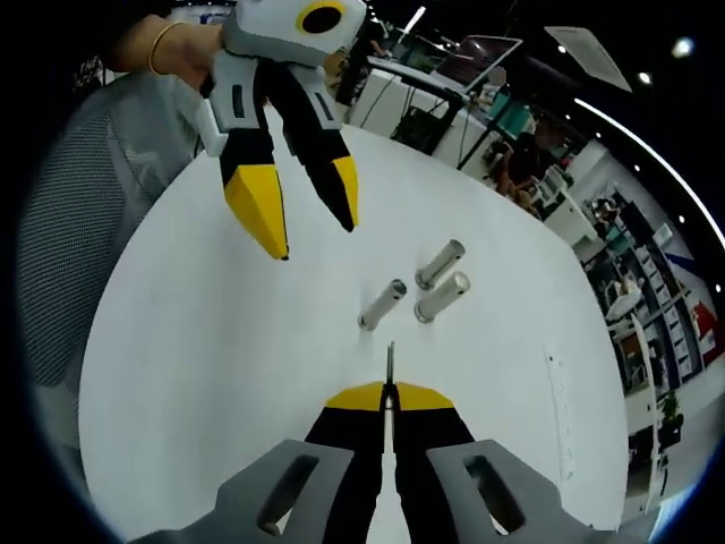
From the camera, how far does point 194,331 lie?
14.4 cm

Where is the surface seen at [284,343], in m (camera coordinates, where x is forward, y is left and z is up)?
(0.175, 0.073, -0.053)

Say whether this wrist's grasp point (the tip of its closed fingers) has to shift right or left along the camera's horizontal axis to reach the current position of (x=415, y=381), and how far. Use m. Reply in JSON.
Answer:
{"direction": "right", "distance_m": 0.030}

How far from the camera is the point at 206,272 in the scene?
17.4cm

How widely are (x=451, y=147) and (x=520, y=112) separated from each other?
0.693 metres

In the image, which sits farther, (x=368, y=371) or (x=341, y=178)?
(x=368, y=371)

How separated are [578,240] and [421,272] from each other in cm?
372.8

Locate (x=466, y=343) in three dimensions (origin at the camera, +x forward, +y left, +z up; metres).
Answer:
(0.250, -0.100, -0.076)

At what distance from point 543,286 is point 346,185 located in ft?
1.549

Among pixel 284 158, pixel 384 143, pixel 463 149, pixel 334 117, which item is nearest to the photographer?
pixel 334 117

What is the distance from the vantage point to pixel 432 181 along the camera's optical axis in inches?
17.43

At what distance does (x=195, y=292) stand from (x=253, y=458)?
139 mm

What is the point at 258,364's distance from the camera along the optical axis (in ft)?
0.513

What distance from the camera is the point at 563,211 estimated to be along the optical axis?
2519 millimetres

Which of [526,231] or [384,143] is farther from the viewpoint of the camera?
[526,231]

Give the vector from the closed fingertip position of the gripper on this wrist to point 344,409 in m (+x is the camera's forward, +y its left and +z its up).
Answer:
(-0.046, 0.016, 0.012)

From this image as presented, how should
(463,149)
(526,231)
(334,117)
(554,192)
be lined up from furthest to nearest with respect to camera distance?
1. (554,192)
2. (463,149)
3. (526,231)
4. (334,117)

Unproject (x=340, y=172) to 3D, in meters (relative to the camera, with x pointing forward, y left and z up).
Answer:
(0.137, 0.023, 0.064)

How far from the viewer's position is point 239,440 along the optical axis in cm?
11.8

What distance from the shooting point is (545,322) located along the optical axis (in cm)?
35.2

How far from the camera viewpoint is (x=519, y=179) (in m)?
1.899

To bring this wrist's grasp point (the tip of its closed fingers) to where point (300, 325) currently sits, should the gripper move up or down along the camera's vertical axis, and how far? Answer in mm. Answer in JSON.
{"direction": "up", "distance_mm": 21}

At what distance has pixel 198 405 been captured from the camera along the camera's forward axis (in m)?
0.117

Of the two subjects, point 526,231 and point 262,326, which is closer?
point 262,326

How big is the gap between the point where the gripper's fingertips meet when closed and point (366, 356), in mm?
73

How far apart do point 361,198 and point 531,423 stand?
0.384 meters

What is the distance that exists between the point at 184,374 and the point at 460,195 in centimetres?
52.9
